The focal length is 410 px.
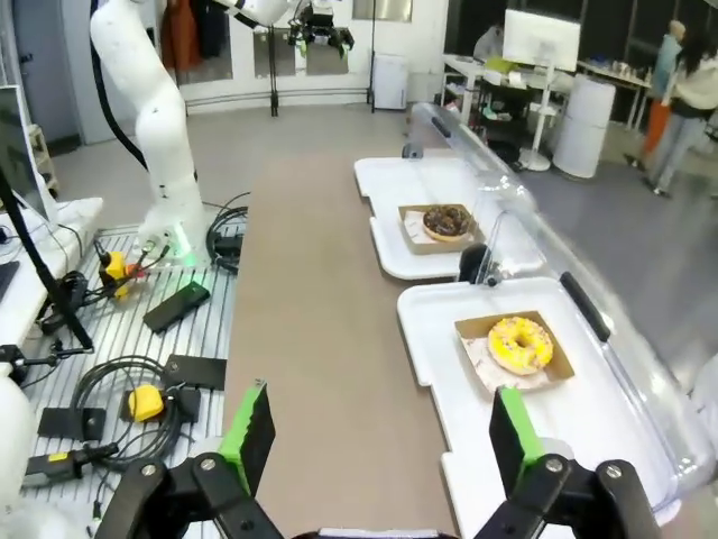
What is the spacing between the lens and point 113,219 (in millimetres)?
2416

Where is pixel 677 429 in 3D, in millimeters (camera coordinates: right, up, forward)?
(282, -134, 264)

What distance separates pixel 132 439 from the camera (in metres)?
0.571

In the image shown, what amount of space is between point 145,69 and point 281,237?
0.451m

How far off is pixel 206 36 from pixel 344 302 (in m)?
4.041

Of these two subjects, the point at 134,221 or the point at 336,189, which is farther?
the point at 134,221

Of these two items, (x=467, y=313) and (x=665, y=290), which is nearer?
(x=467, y=313)

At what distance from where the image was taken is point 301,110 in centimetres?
396.5

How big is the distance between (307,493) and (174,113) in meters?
0.726

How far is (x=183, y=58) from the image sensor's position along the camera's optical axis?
3.360 m

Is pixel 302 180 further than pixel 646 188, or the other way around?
pixel 646 188

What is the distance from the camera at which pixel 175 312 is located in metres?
0.798

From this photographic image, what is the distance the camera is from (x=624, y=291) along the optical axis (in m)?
2.050

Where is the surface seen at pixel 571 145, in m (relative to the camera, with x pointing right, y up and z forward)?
(1.767, 1.114, 2.956)

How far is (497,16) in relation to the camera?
11.609 ft

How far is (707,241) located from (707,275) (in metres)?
0.622

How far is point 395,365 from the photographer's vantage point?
1.816ft

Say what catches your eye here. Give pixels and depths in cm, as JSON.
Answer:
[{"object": "yellow donut", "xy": [522, 345], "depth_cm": 55.1}]
